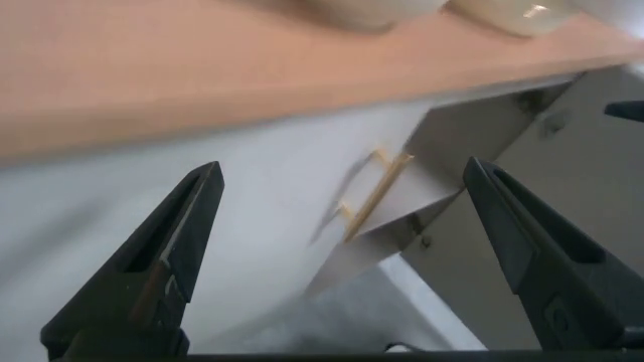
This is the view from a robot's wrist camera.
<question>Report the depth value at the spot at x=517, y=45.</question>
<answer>12.3 inches</answer>
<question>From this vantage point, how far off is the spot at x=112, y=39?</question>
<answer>6.0 inches</answer>
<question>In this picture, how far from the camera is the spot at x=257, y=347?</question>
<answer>31.7 inches</answer>
